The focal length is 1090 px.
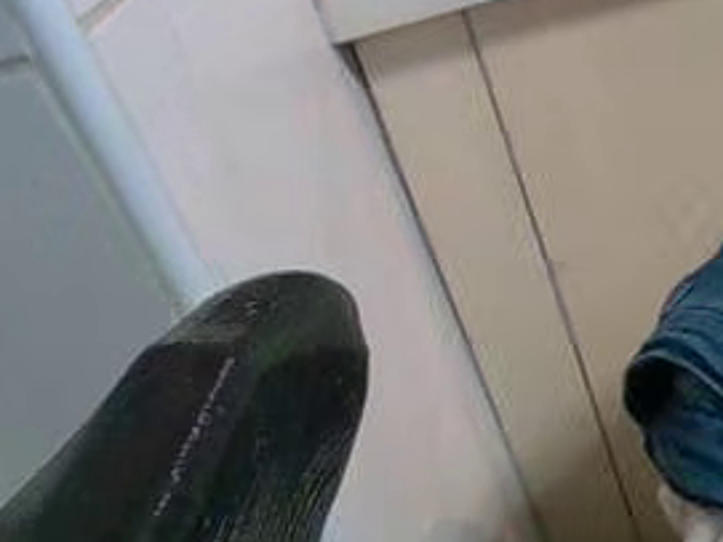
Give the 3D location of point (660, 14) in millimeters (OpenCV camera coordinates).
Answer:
(150, -130, 530)

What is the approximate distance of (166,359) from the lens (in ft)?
0.264

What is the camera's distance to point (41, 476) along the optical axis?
2.87 inches

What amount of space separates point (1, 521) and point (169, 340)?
0.018 metres

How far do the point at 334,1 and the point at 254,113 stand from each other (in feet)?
0.418

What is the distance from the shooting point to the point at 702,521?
0.364m

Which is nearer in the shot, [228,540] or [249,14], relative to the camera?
[228,540]

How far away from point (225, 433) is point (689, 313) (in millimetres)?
356

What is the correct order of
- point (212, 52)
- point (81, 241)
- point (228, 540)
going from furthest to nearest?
point (212, 52) > point (81, 241) > point (228, 540)

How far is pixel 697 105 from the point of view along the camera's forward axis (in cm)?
55.4

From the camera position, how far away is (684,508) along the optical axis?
383 mm

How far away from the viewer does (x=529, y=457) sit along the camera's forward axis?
702mm

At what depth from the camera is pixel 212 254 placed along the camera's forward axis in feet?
1.212

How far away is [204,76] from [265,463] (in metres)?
0.328

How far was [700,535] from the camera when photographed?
1.189 ft

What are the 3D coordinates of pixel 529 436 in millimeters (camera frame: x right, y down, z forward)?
(108, 106, 695)

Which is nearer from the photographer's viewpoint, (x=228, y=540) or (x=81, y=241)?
(x=228, y=540)

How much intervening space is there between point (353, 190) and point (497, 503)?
224mm

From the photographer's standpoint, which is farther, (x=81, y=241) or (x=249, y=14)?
(x=249, y=14)

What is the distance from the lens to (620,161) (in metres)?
0.580

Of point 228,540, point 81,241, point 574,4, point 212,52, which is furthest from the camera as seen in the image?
point 574,4

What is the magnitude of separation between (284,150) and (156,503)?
391 millimetres

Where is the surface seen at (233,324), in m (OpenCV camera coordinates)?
(-0.009, 0.004, 0.085)
